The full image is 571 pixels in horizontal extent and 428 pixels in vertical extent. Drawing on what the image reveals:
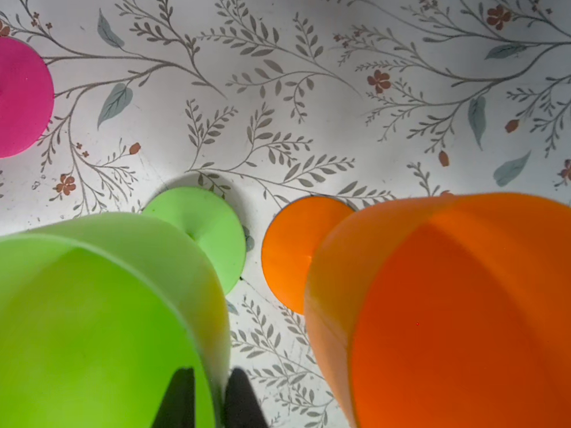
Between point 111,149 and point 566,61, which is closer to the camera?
point 111,149

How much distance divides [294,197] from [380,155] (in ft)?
0.21

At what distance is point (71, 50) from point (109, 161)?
0.07 m

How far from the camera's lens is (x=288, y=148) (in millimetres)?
265

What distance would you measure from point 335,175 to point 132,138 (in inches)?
5.49

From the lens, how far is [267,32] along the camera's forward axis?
10.03 inches

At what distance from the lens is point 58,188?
0.23 m

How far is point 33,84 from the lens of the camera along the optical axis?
22.2 cm

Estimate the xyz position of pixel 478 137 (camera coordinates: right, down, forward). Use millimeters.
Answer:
(128, -51, 292)

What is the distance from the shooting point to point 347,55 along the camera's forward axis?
0.879ft

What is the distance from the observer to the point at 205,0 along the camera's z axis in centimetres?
24.4

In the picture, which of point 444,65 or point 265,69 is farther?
point 444,65

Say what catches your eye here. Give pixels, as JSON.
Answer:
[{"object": "green wine glass", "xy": [48, 371]}]

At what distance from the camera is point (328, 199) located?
27.1 cm

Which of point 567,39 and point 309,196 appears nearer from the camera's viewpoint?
point 309,196

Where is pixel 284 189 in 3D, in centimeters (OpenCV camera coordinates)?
(-0.3, -1.7, 26.6)

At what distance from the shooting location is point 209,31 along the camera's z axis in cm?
24.6

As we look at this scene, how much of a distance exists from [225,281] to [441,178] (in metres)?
0.16
